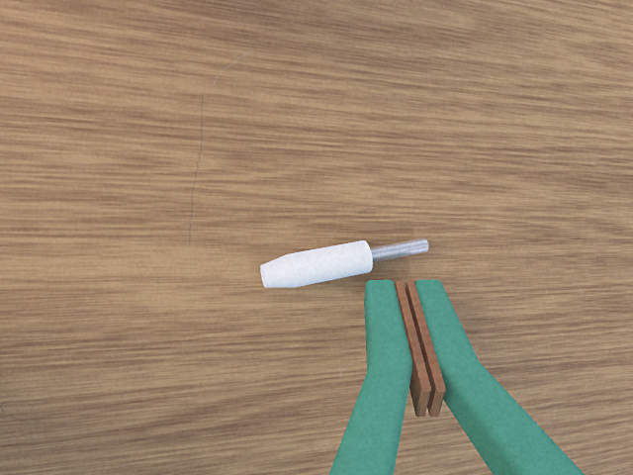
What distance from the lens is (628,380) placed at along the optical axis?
0.559 ft

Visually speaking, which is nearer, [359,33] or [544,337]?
[359,33]

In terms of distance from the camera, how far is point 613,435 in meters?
0.174

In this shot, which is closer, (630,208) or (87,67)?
(87,67)

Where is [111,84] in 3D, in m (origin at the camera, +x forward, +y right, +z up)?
(0.100, -0.044, 0.033)

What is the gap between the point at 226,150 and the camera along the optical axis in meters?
0.110

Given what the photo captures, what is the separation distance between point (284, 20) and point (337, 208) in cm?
4.7

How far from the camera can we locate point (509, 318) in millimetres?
147

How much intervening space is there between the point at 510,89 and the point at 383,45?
4.1cm

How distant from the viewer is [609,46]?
5.40 inches

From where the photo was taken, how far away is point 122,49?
0.099m

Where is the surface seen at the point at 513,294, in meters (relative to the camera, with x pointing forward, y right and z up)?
(0.146, 0.062, -0.018)

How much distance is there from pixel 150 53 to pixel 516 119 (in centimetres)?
9.8

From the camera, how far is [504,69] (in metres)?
0.128

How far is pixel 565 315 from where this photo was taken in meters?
0.154

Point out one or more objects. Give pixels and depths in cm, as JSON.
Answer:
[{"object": "plug", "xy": [333, 262], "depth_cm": 11.5}]

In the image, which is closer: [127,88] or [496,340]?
[127,88]

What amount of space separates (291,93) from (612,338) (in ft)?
0.460
